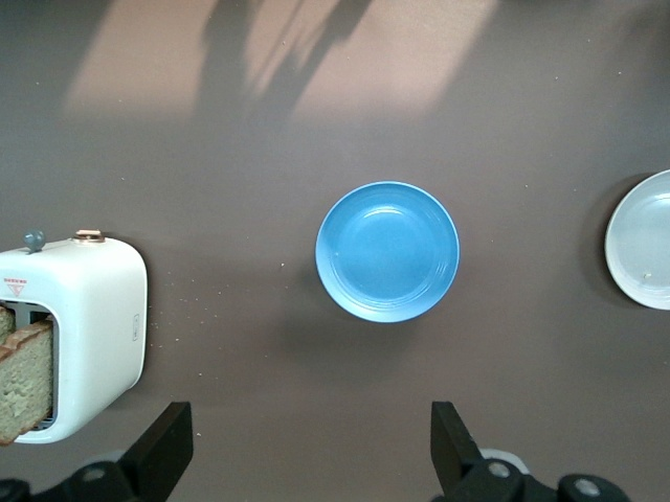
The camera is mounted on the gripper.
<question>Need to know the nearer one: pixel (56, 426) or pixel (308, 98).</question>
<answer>Pixel (56, 426)</answer>
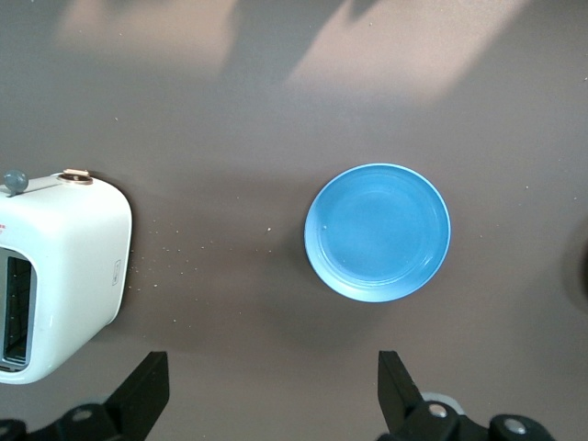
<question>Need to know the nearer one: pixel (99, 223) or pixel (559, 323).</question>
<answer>Pixel (99, 223)</answer>
